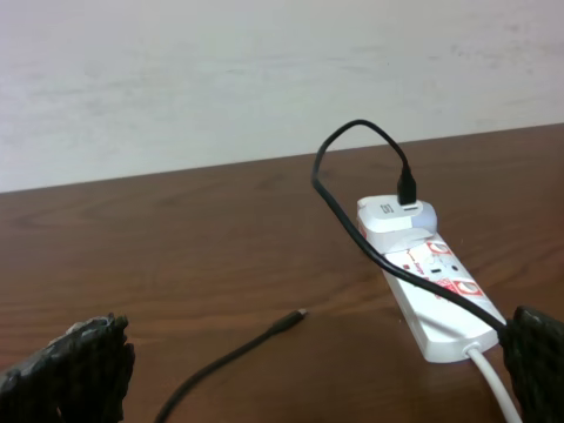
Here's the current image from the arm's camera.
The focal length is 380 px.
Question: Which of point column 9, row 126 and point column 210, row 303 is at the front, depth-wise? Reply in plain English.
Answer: That's point column 210, row 303.

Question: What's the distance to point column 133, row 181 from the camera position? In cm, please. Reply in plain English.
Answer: Close to 59.5 centimetres.

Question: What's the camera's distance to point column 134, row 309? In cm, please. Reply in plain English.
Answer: It's 35.5 centimetres away.

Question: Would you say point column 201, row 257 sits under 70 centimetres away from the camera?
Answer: yes

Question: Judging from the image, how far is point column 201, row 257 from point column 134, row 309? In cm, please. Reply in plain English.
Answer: Best guess: 8.3 centimetres.

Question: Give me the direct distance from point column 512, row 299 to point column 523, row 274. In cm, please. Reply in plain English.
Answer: Somewhere around 3.6 centimetres.

